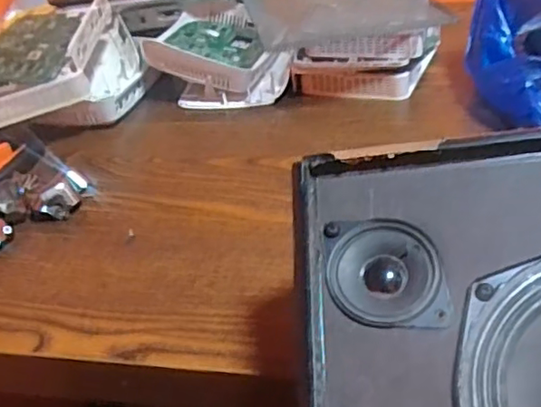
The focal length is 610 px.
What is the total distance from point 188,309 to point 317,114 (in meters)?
0.275

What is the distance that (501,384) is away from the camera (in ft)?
0.794

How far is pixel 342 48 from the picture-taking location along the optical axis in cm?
59.0

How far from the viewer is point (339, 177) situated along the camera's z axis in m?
0.299

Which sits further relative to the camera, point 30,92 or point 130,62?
point 130,62

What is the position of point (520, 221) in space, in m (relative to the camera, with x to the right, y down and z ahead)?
(0.113, 0.008, 0.273)

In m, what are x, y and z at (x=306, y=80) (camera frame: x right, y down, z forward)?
(0.037, -0.125, 0.627)

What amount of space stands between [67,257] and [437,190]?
11.22 inches

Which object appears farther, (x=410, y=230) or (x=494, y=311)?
(x=410, y=230)

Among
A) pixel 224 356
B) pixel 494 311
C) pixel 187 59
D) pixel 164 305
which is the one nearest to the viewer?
pixel 494 311

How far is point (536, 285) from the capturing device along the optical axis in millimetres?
256

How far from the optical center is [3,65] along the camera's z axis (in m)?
0.577

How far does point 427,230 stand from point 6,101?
422 mm

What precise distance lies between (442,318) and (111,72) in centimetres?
51.6

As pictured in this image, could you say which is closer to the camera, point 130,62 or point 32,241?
point 32,241

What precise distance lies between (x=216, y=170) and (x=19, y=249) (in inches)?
6.66

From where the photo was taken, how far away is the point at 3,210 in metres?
0.486

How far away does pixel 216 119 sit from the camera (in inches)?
24.44

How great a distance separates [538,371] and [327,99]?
427 millimetres

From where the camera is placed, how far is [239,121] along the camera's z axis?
23.93 inches

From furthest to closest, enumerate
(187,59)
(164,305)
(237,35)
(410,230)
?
1. (237,35)
2. (187,59)
3. (164,305)
4. (410,230)

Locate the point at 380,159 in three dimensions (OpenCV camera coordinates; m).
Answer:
(0.053, -0.021, 0.295)

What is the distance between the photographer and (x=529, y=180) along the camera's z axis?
0.920 ft
